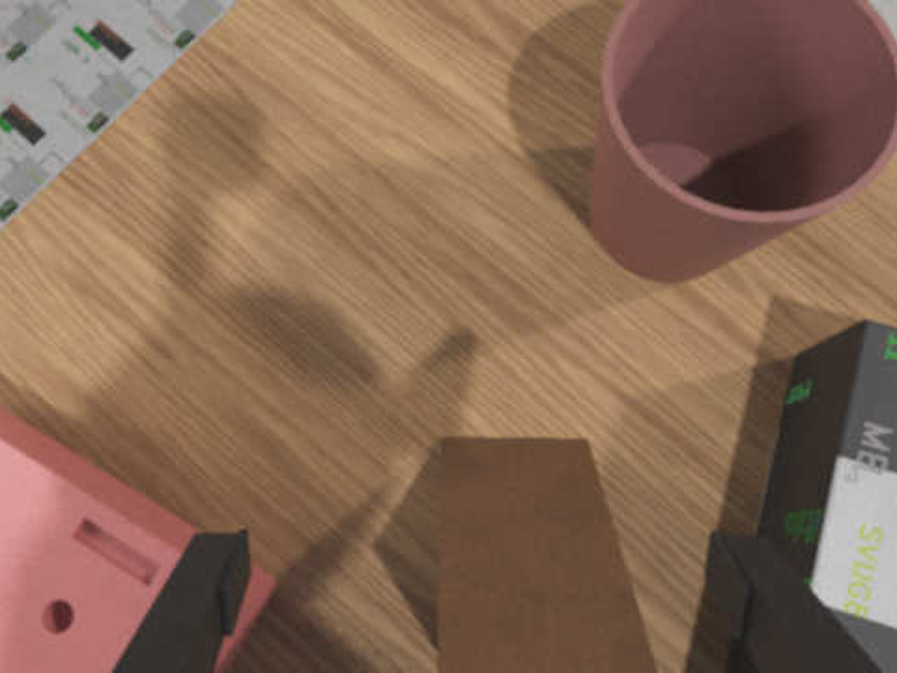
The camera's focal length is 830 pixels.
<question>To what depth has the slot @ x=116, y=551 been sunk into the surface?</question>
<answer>4 mm</answer>
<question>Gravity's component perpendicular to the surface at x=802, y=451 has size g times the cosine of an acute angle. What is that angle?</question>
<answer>90°</answer>
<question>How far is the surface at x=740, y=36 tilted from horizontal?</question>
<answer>82°</answer>
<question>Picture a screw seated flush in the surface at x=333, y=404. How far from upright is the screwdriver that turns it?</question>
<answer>0°</answer>
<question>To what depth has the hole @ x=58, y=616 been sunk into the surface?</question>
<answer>10 mm</answer>
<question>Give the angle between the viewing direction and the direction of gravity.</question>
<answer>14°</answer>
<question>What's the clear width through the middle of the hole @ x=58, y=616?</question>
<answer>10 mm</answer>
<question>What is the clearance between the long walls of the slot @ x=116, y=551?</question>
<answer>7 mm</answer>
